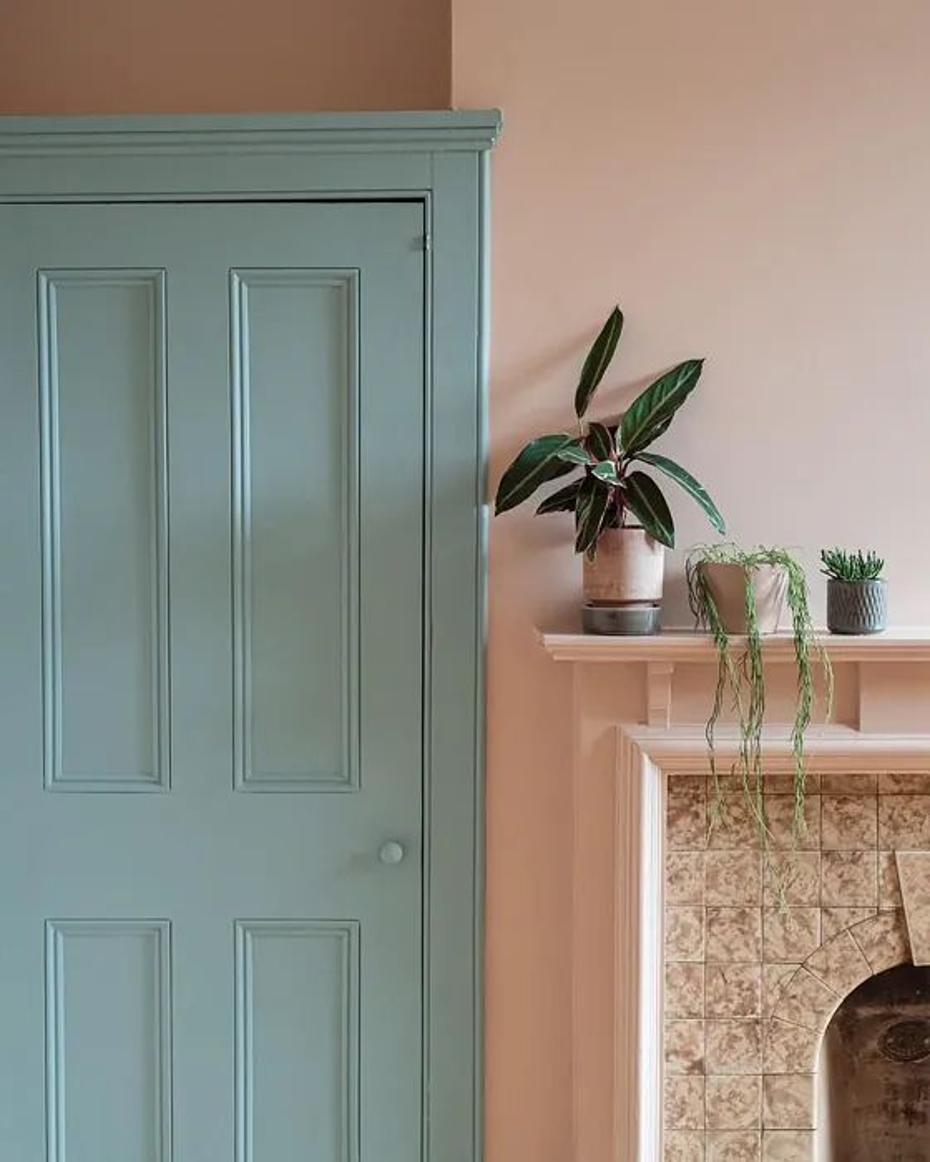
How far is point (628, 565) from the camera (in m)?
1.597
